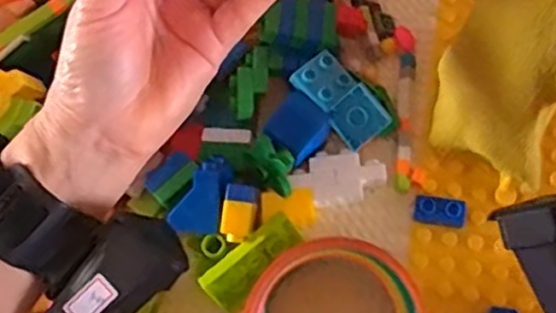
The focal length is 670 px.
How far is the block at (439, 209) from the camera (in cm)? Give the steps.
Endpoints: (412, 208), (467, 215)
Physical size ≈ 3.4 cm
Size in pixels = √((467 - 412)² + (215 - 208)²) = 55 px
Depth = focal length · physical size / size in pixels = 670 · 3.4 / 55 = 41.4 cm
